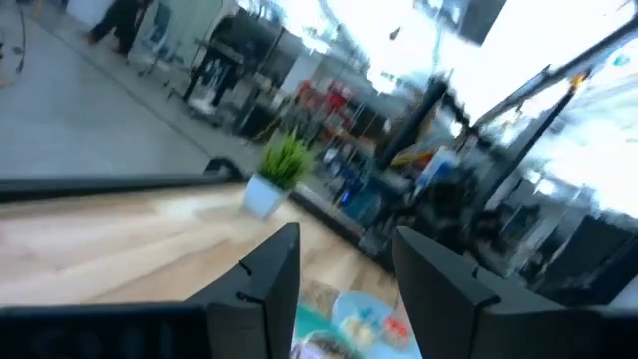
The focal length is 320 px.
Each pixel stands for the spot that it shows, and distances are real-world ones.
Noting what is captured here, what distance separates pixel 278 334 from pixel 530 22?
313.6 cm

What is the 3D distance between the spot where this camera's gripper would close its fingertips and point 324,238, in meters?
0.442

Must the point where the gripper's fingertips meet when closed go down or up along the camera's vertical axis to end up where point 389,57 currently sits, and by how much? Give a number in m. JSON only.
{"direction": "up", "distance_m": 1.289}

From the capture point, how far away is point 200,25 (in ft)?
11.812

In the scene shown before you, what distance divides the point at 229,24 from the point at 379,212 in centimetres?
343.9

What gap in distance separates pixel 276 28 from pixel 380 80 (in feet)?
4.096

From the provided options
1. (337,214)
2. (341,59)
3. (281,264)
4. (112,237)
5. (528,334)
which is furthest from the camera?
(341,59)

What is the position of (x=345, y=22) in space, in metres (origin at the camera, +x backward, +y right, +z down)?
(-3.348, 0.247, -1.664)

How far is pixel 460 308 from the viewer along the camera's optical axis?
67 mm

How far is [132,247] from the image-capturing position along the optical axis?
308 mm

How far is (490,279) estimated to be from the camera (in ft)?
0.229

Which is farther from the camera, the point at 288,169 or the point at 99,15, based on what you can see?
the point at 99,15

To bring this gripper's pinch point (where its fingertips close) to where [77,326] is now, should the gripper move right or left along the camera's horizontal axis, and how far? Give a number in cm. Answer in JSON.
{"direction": "left", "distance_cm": 3.7}

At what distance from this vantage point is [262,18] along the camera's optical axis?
347.2cm

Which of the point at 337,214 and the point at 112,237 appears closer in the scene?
the point at 112,237

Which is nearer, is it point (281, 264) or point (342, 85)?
point (281, 264)

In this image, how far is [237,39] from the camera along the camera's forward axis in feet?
11.420

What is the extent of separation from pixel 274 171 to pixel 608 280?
648mm

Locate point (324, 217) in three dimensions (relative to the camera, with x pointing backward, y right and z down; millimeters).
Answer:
(-619, 5, 68)

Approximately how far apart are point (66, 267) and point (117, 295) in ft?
0.148

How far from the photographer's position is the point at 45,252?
0.256 m

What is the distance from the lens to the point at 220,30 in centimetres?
348.4

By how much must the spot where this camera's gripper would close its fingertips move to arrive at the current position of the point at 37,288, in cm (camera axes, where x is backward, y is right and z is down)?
(-12.0, -21.4, 5.7)

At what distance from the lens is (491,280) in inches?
2.73

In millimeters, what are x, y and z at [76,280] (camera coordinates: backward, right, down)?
(-249, -192, 77)

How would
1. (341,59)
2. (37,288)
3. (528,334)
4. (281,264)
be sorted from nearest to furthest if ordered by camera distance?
(528,334), (281,264), (37,288), (341,59)

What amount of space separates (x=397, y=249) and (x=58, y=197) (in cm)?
35.1
